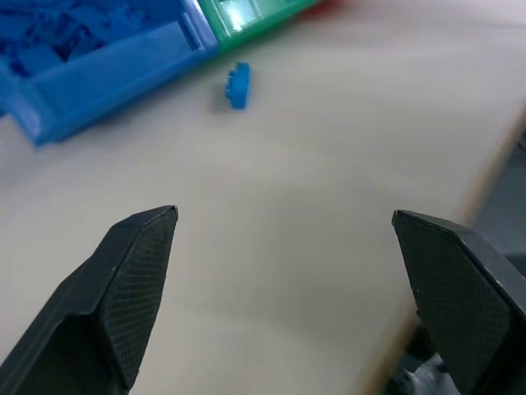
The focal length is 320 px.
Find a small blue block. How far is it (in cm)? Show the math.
Position in the image: (238, 85)
Edge pixels: (227, 84), (249, 86)
Size in the image = sqrt((249 - 227)^2 + (86 - 84)^2) = 22 px
Real size ≈ 1.5 cm
Distance from the camera = focal length * real size / size in the image = 320 * 1.5 / 22 = 21.8 cm
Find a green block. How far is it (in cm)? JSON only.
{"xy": [234, 20], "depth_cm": 22.0}
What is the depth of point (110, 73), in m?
0.176
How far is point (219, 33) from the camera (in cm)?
21.3
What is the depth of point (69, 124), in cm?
16.6
